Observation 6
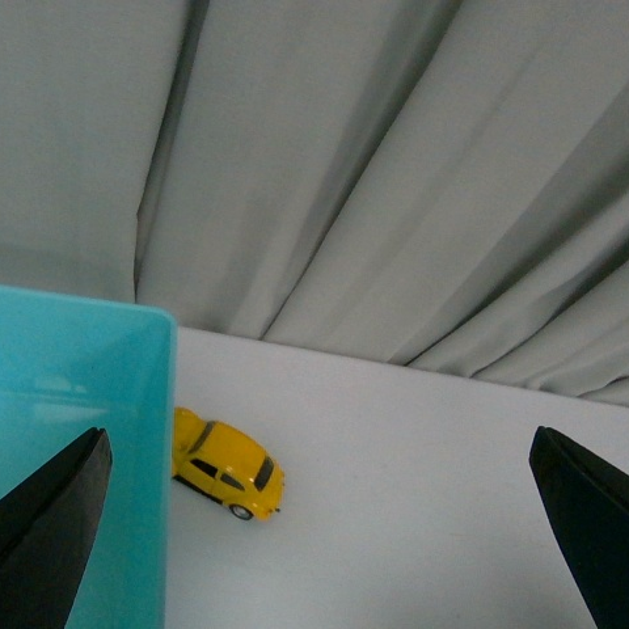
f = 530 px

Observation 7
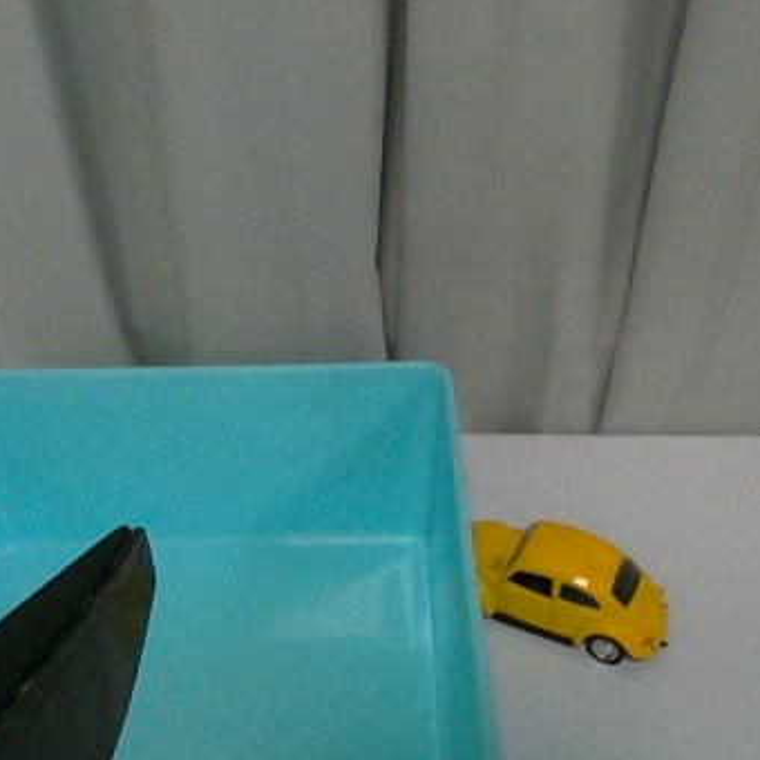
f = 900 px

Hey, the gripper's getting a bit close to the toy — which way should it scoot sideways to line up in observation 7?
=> right
